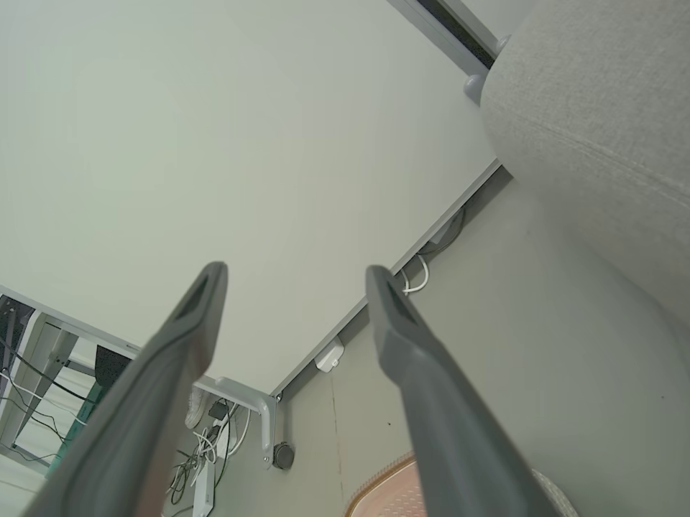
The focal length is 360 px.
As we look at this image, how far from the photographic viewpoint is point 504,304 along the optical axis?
0.68 meters

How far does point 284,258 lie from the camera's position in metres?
0.82

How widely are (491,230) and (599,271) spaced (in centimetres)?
24.8

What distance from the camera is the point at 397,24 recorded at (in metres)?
0.61

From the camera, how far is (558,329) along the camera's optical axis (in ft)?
1.91

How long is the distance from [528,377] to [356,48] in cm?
62.1

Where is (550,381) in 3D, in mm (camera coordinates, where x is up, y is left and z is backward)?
(-182, -301, -550)

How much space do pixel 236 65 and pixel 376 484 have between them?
0.71 meters

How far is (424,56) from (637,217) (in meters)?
0.53

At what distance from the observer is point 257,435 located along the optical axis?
3.810ft

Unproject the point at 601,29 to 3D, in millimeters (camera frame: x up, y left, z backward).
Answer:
(175, -195, -279)

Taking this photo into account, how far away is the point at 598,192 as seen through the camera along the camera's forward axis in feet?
0.90

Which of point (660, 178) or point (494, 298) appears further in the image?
point (494, 298)

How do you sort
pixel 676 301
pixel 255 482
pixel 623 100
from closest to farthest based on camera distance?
pixel 623 100, pixel 676 301, pixel 255 482

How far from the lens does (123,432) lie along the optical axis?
5.4cm

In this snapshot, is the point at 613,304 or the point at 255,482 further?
the point at 255,482

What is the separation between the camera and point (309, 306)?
904 millimetres

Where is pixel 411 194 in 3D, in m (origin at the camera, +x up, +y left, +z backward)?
(0.140, -0.140, -0.786)

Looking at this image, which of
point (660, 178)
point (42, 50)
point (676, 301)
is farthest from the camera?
point (42, 50)

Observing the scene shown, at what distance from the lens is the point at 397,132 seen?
2.332 feet

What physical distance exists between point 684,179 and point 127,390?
27.4 cm

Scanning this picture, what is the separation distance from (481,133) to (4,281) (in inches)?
44.62

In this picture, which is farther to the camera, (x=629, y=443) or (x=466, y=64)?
(x=466, y=64)
